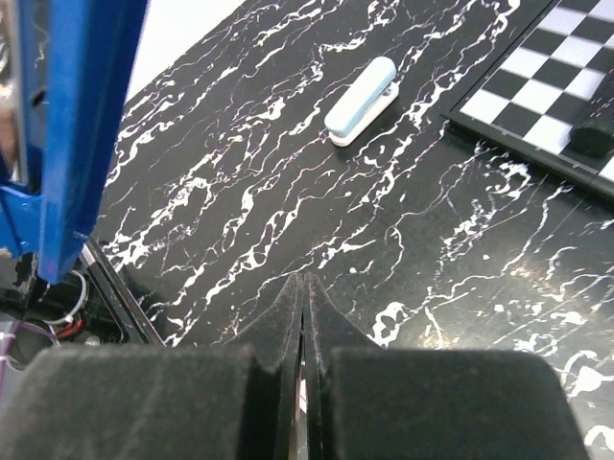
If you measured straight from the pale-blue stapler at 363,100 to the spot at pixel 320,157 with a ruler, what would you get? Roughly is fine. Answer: Straight line: 3 inches.
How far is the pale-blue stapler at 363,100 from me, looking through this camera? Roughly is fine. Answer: 17 inches, roughly.
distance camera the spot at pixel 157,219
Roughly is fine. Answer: Roughly 19 inches from the viewpoint.
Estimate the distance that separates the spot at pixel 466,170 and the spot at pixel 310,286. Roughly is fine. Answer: Looks like 13 inches.
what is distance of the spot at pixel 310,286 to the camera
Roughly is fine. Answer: Estimated at 5 inches.
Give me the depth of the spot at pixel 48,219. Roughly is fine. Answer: Estimated at 5 inches.
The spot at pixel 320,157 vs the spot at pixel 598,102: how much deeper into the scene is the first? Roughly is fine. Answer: 5 inches more distance.
